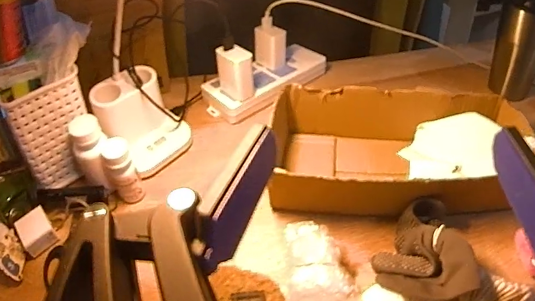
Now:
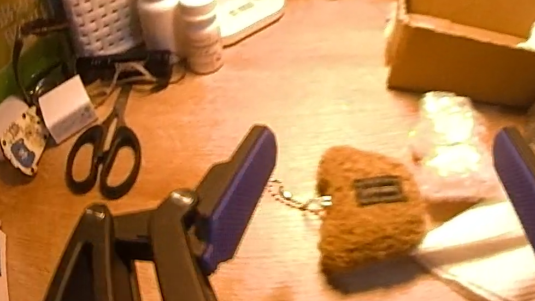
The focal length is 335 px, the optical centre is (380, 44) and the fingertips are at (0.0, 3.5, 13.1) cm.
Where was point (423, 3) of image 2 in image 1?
[308, 124]
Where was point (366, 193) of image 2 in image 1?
out of view
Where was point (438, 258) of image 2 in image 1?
out of view
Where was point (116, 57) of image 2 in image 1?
[65, 191]
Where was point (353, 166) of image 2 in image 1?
[231, 283]
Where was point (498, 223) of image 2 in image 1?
out of view
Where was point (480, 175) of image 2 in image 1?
[330, 289]
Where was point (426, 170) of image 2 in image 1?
[287, 285]
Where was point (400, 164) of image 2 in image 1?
[267, 280]
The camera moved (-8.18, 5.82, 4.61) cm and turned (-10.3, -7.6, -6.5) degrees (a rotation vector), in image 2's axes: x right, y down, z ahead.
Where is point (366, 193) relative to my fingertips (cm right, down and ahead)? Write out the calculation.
Match in image 1: out of view, so can't triangulate
Depth ≈ 15.4 cm
Right of the camera ≈ -0.7 cm
Down from the camera ≈ 7.4 cm
Offset = (right, down, depth) - fingertips = (-0.7, 7.4, 15.4) - (0.0, 3.5, 13.1) = (-0.7, 3.9, 2.3) cm
If I closed now, would that point be between the fingertips? no
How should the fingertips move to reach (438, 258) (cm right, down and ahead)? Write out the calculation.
Match in image 1: out of view, so can't triangulate
Depth ≈ 14.7 cm
Right of the camera ≈ 3.0 cm
Down from the camera ≈ 11.2 cm
Offset = (right, down, depth) - fingertips = (3.0, 11.2, 14.7) - (0.0, 3.5, 13.1) = (3.0, 7.7, 1.6) cm
If I closed now, would that point be between the fingertips? no
